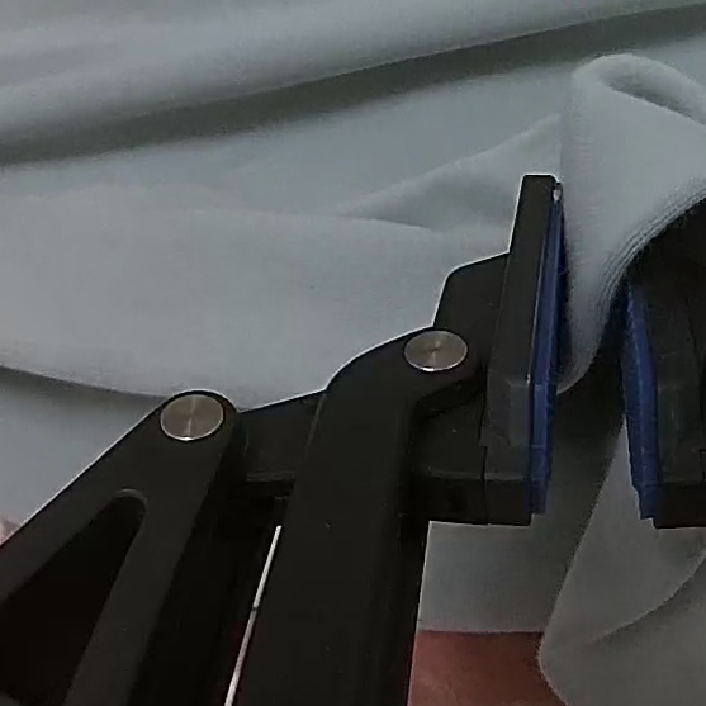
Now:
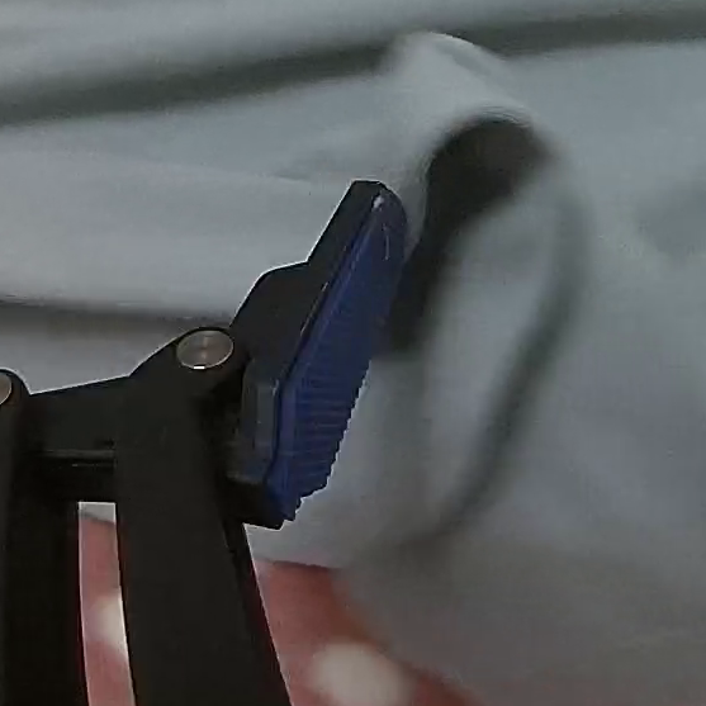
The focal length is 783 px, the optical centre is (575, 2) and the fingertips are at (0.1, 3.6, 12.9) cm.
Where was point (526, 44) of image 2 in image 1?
[657, 33]
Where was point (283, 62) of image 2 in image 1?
[383, 69]
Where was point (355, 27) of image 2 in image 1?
[465, 26]
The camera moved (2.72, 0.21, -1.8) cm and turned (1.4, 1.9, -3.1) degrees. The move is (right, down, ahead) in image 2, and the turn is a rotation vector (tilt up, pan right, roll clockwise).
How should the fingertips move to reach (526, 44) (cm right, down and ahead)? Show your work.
Same point in image 1: (657, 33)
Lens distortion: small
Without the rotation = (657, 33) rotated by (-1.4, -1.9, 3.1) degrees = (629, 56)
Parallax in x = 629 - 526 = 103 px
Pixels from centre = 629 - 575 = 54 px
Depth = (focal length · move right - pixels from centre · move ahead) / parallax = (783 · 2.72 - 54 · (-1.8)) / 103 = (2129.76 - (-97.2)) / 103 = 2226.96 / 103 = 21.6 cm
Right of the camera = (x - centre x) · depth / focal length = (526 - 575) · 21.6 / 783 = -1.4 cm
Down from the camera = (y - centre y) · depth / focal length = (44 - 2) · 21.6 / 783 = 1.2 cm
Offset = (right, down, depth) - fingertips = (-1.4, 1.2, 21.6) - (0.1, 3.6, 12.9) = (-1.5, -2.4, 8.7) cm
If I closed now, would that point be between the fingertips? no
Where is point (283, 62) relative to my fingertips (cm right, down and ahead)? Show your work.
Same point in image 1: (383, 69)
Lens distortion: too large to triangulate
Estimated depth ≈ 21.6 cm
Right of the camera ≈ -8.5 cm
Down from the camera ≈ 1.7 cm
Offset = (right, down, depth) - fingertips = (-8.5, 1.7, 21.6) - (0.1, 3.6, 12.9) = (-8.6, -1.9, 8.7) cm
If I closed now, would that point be between the fingertips? no
